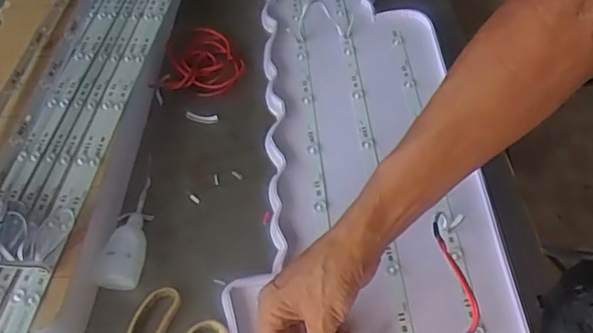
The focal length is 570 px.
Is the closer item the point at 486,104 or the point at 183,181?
the point at 486,104

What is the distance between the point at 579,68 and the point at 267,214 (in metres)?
0.321

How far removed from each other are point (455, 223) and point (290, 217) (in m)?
0.163

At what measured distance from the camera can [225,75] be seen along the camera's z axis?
72.7cm

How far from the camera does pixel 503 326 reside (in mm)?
495

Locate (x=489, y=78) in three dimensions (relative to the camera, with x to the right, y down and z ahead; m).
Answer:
(0.135, -0.062, 0.399)

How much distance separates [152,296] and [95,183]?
13.2cm

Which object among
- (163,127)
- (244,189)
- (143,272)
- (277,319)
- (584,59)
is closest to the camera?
(584,59)

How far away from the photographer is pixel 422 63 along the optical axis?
0.704m

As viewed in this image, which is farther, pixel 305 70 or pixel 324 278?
pixel 305 70

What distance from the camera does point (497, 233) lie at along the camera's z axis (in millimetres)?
543

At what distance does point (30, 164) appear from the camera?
60.7 cm

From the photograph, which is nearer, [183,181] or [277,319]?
[277,319]

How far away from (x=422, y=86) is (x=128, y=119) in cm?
34.3

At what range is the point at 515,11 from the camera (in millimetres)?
390

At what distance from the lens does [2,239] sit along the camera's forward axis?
21.70 inches

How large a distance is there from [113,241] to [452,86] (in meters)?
0.362

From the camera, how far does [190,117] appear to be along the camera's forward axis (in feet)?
2.278

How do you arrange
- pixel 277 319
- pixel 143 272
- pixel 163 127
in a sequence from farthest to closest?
1. pixel 163 127
2. pixel 143 272
3. pixel 277 319

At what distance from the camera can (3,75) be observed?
716 mm

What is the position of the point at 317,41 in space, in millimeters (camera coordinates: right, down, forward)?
(27, -163, 751)

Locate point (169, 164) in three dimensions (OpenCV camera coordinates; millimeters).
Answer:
(-145, -2, 652)

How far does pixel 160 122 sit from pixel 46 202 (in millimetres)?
176
